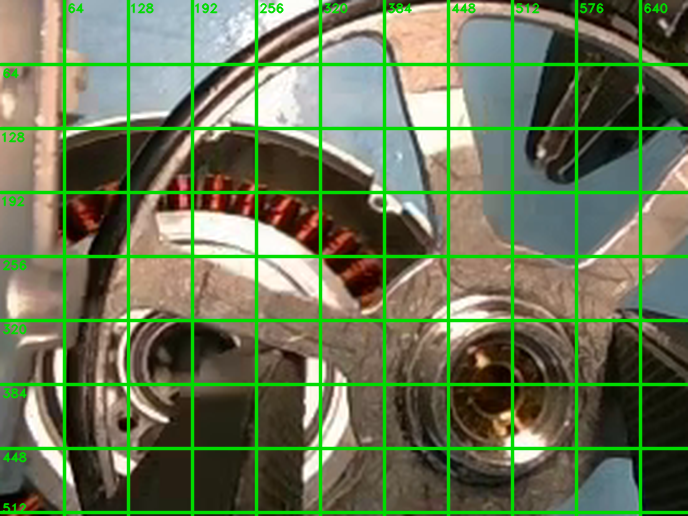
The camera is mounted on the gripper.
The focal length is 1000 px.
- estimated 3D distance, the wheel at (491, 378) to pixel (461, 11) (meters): 0.036
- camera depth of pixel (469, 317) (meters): 0.096
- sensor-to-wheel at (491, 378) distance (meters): 0.098
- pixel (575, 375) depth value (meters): 0.097
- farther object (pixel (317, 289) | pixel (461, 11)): pixel (317, 289)
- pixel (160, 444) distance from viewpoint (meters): 0.080
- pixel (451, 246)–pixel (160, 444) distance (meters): 0.035
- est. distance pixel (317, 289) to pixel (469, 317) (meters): 0.079
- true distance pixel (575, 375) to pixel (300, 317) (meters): 0.027
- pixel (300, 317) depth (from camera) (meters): 0.097
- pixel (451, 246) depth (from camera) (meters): 0.098
